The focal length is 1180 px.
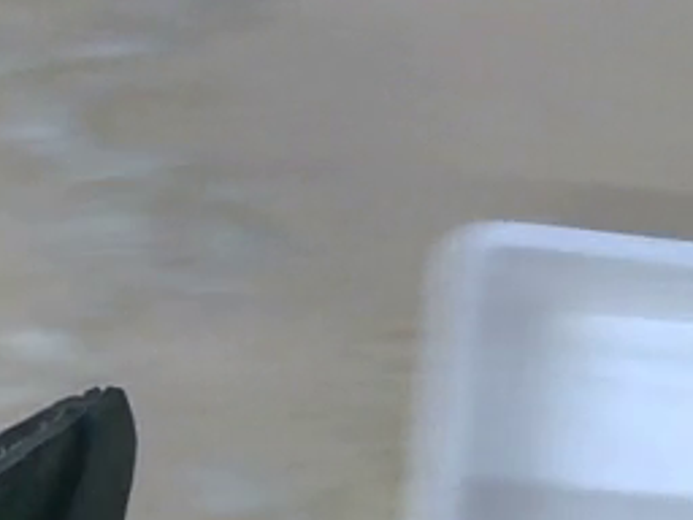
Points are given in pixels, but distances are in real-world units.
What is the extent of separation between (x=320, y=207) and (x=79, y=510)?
0.255 m

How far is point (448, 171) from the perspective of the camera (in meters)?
0.382

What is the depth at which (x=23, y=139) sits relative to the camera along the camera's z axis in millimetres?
397

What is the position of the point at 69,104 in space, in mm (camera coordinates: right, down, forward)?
(-92, -53, 399)

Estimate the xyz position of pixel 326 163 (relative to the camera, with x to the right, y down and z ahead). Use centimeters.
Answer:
(-0.6, -3.2, 38.6)

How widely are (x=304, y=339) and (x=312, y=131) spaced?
0.069 meters

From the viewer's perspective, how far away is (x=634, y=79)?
1.264 ft

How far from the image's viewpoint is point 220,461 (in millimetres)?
364

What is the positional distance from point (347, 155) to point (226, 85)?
48 mm

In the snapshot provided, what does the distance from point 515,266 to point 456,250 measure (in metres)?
0.041

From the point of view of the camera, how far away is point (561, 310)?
0.358m

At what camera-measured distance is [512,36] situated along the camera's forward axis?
1.288 feet

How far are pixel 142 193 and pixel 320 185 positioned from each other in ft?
0.190

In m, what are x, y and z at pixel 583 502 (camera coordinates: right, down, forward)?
(0.071, 0.071, 0.349)

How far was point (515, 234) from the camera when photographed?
0.315 metres

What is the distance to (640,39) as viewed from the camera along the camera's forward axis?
0.389 m

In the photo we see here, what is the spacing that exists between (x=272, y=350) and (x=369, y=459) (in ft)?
0.148

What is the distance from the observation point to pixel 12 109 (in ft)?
1.314
